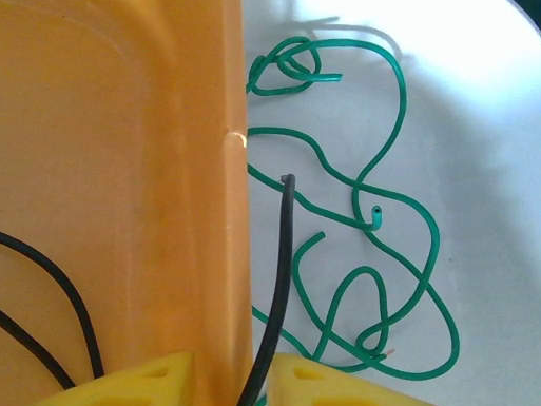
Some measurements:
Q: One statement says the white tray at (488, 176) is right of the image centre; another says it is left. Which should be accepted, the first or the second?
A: the first
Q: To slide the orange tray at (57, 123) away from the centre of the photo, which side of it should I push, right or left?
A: right
